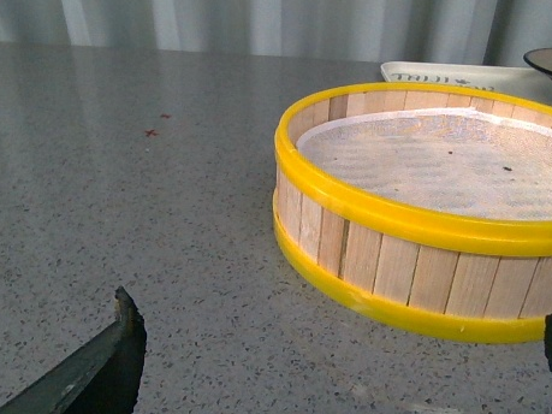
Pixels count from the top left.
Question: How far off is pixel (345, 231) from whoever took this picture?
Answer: I'd say 22.9 cm.

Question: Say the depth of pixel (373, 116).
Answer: 38.3 cm, roughly.

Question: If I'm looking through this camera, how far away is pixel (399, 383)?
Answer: About 20.6 cm.

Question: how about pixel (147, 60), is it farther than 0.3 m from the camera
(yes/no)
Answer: Yes

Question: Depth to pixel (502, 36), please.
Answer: Around 72.7 cm.

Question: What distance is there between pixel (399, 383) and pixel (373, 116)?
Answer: It comes to 23.3 cm.

